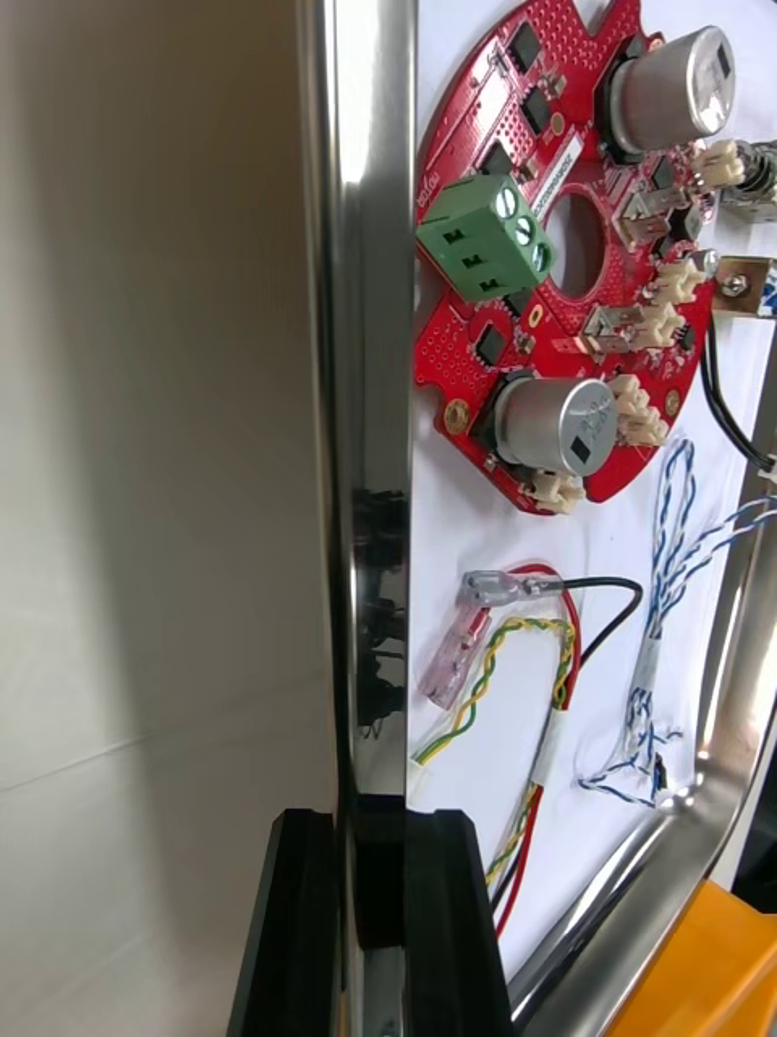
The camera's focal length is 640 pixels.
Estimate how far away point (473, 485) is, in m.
0.178
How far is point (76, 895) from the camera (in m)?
0.143
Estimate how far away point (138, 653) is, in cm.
13.4
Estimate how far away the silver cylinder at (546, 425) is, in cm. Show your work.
Real size ~ 3.0 cm
Edges: (495, 424), (616, 428)
Apparent size = sqrt((616 - 495)**2 + (428 - 424)**2) = 121 px
Depth = focal length * real size / apparent size = 640 * 3.0 / 121 = 15.9 cm
